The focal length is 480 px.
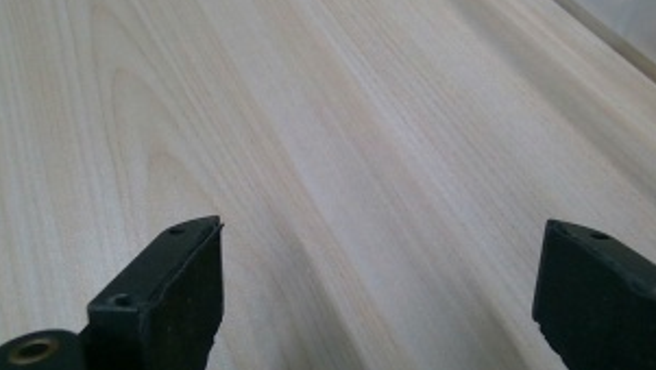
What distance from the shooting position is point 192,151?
6.15 inches

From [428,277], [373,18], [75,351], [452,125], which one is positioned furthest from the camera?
[373,18]

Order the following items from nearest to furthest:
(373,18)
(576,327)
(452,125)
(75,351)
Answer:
(75,351) → (576,327) → (452,125) → (373,18)

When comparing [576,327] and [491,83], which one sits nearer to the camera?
[576,327]

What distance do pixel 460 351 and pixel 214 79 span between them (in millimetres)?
121

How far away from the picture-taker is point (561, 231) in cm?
8.7

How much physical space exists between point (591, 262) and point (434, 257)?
5.3 cm

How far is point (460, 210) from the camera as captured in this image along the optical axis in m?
0.134

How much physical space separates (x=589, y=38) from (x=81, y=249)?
177 millimetres

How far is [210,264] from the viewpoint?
0.088m

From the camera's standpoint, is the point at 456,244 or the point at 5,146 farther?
the point at 5,146

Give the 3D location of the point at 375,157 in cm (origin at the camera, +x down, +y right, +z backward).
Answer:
(-0.8, 1.5, -14.7)

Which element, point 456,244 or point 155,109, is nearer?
point 456,244

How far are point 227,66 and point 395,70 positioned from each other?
0.197ft

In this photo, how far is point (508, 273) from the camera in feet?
0.406

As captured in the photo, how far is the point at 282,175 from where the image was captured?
0.147m

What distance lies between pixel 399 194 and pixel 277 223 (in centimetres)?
3.7

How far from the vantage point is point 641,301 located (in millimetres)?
67

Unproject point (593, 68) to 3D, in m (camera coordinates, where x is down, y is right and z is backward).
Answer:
(-0.037, 0.086, -0.153)

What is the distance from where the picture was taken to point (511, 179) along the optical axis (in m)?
0.137

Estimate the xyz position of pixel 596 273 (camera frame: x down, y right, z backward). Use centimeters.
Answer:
(1.5, 4.4, -7.7)

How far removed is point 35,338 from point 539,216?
0.393 ft

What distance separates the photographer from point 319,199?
142 millimetres
